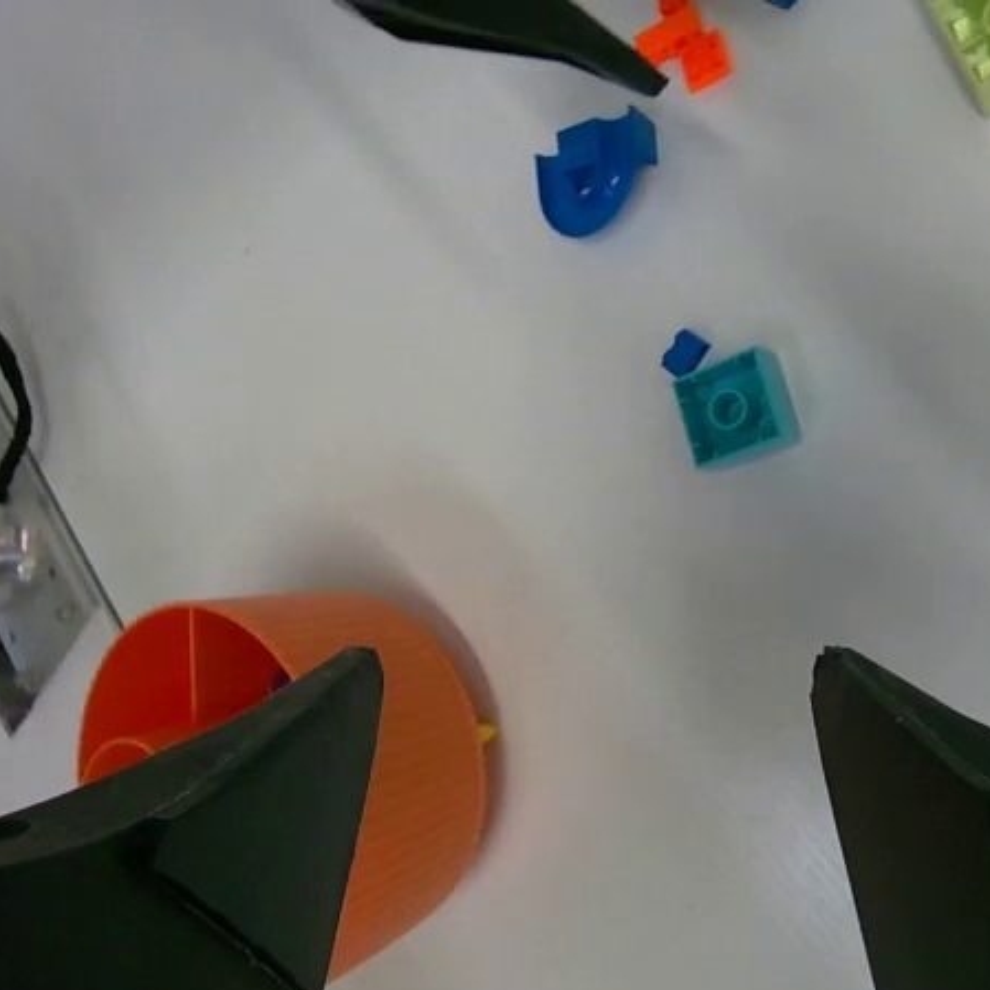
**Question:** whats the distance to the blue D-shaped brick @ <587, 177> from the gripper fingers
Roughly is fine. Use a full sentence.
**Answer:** Measured from the fingertips, the blue D-shaped brick @ <587, 177> is 23 cm away.

